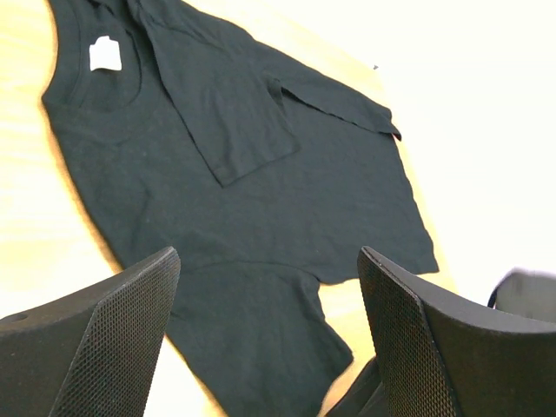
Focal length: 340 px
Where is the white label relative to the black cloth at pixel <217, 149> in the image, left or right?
left
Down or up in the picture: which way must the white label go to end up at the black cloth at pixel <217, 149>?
down
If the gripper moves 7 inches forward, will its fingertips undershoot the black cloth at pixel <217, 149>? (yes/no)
Yes
